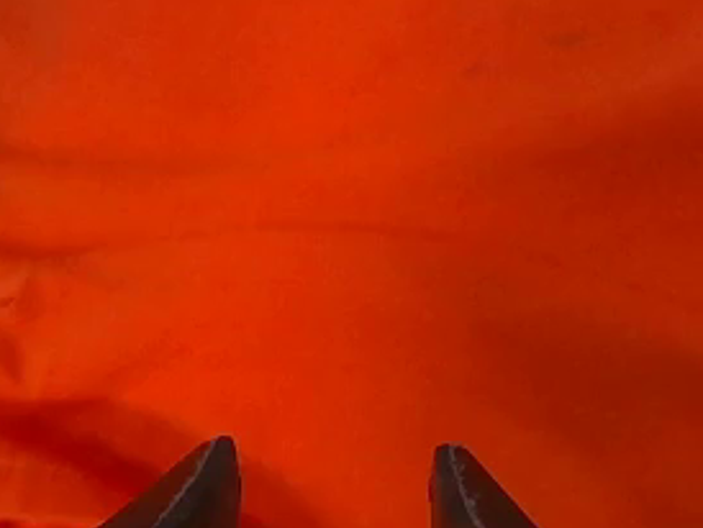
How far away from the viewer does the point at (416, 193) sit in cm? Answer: 21.3 centimetres
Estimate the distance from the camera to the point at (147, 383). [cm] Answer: 24.2 centimetres
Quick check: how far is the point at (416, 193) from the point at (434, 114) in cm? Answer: 1.7 centimetres
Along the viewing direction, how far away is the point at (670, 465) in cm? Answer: 18.9 centimetres
